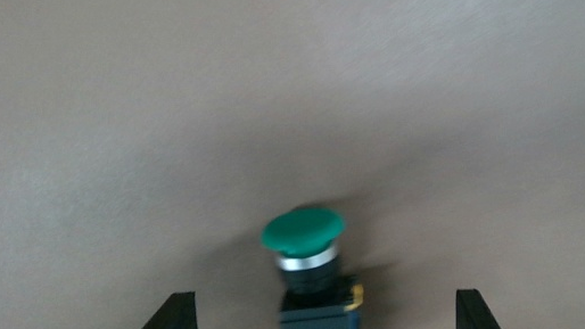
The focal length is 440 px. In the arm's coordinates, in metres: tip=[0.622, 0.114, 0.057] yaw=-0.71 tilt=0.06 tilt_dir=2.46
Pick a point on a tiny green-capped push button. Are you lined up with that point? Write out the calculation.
Tiny green-capped push button: pixel (301, 232)
Where the gripper would land: (338, 249)
Offset right in the picture ≈ -0.017 m
Offset up in the picture ≈ 0.009 m
Picture right, in the arm's axes = (cos(yaw), sin(yaw)) = (cos(-0.71), sin(-0.71)) = (0.758, -0.652)
Picture up, in the arm's axes = (-sin(yaw), cos(yaw)) = (0.652, 0.758)
Move = offset right × picture right + offset up × picture up = -0.017 × (0.758, -0.652) + 0.009 × (0.652, 0.758) = (-0.007, 0.018) m
New position = tip + move = (0.622, 0.114) + (-0.007, 0.018) = (0.615, 0.132) m
Length of the move = √((-0.007)² + 0.018²) = 0.019 m
Lined up (within 0.02 m)? 0.019 < 0.02, so yes
